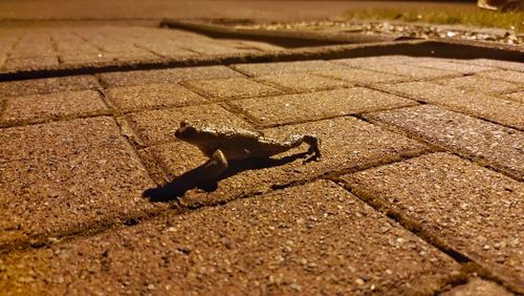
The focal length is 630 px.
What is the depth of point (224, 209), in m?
0.349
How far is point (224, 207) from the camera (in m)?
0.351
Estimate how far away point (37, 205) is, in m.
0.351
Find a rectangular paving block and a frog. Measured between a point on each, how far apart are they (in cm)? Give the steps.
Rectangular paving block: at (288, 164), depth ~ 40.5 cm
Frog: at (240, 144), depth ~ 39.6 cm
Difference across the image ~ 3.3 cm
Depth difference = 40.5 - 39.6 = 0.9 cm
Straight-line distance = sqrt(difference across the image**2 + depth difference**2) = sqrt(3.3**2 + 0.9**2) = 3.4 cm
